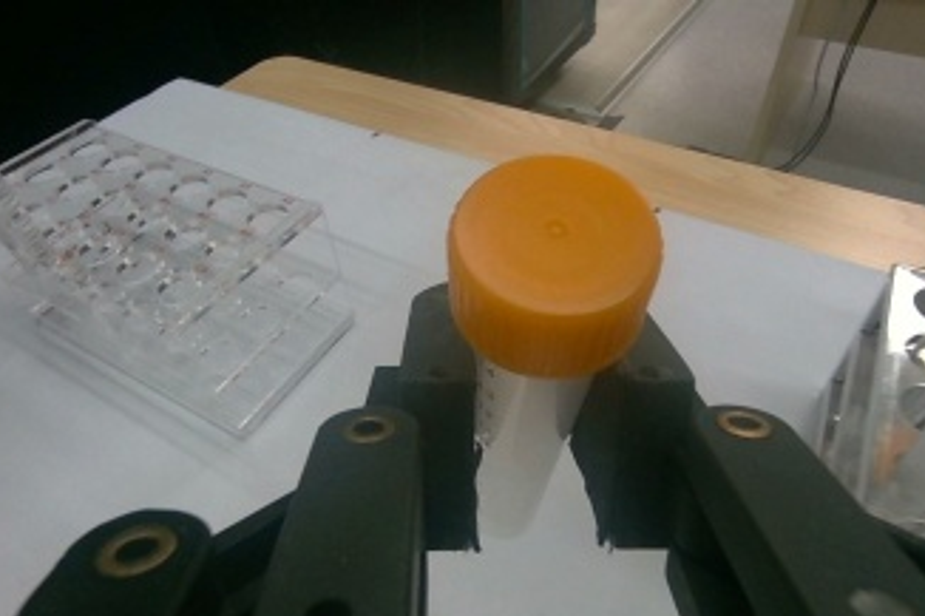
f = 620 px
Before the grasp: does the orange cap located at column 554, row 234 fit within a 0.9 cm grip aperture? No.
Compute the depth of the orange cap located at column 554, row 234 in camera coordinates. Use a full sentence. The z-distance from the camera to the orange cap located at column 554, row 234 is 60 mm.
